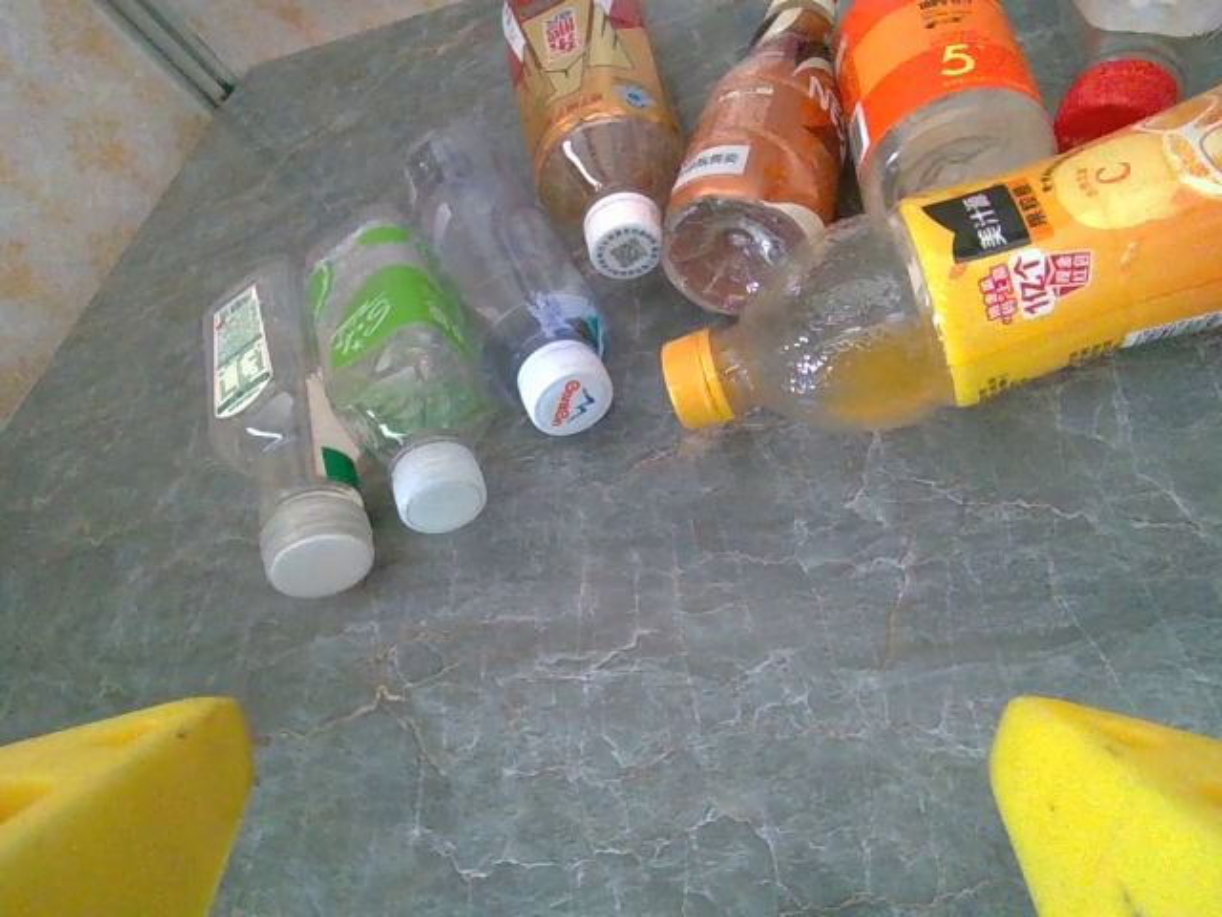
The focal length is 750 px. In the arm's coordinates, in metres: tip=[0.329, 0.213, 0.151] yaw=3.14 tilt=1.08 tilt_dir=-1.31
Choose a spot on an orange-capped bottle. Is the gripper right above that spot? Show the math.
Orange-capped bottle: at (955, 287)
Where the gripper would land: (842, 831)
Error right in the picture ≈ 0.060 m
Error up in the picture ≈ 0.117 m
Picture right, in the arm's axes = (cos(yaw), sin(yaw)) = (cos(3.14), sin(3.14)) = (-1.000, 0.002)
Picture up, in the arm's axes = (-sin(yaw), cos(yaw)) = (-0.002, -1.000)
Move = error right × picture right + error up × picture up = 0.060 × (-1.000, 0.002) + 0.117 × (-0.002, -1.000) = (-0.060, -0.117) m
Goal = tip + move = (0.329, 0.213) + (-0.060, -0.117) = (0.269, 0.096) m
Distance to move = √((-0.060)² + (-0.117)²) = 0.131 m
Lined up (within 0.02 m)? 0.131 ≥ 0.02, so no
